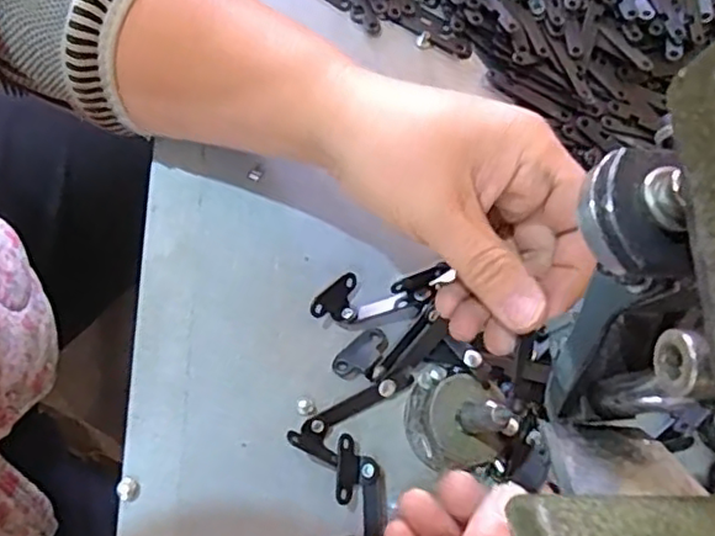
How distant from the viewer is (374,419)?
323 mm

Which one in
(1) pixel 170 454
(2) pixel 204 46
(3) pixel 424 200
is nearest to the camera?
(3) pixel 424 200

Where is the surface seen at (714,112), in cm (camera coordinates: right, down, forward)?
(5.0, -2.2, 9.8)

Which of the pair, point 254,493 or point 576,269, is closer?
point 576,269

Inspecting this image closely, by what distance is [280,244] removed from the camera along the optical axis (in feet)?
1.114

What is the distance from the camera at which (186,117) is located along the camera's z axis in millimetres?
300

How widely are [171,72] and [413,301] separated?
0.153 m

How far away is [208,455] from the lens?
310 mm

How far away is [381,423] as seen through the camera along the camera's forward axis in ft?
1.063

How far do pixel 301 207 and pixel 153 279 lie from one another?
80mm

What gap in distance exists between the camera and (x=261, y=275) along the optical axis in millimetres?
335

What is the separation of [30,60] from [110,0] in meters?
0.050

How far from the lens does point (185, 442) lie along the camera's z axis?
1.017 feet

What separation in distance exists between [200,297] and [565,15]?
0.255 metres

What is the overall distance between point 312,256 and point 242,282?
0.120 feet

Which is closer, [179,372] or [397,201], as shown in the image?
[397,201]

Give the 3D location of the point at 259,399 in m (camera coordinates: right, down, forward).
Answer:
(-0.045, 0.060, 0.319)

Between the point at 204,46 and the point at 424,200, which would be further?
the point at 204,46

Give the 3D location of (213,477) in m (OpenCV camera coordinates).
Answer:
(-0.064, 0.093, 0.308)

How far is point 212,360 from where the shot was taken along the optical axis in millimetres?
320

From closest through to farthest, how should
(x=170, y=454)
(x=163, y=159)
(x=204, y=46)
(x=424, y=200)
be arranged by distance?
1. (x=424, y=200)
2. (x=204, y=46)
3. (x=170, y=454)
4. (x=163, y=159)

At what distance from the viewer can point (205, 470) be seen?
12.14 inches

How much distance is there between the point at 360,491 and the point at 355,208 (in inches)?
5.34
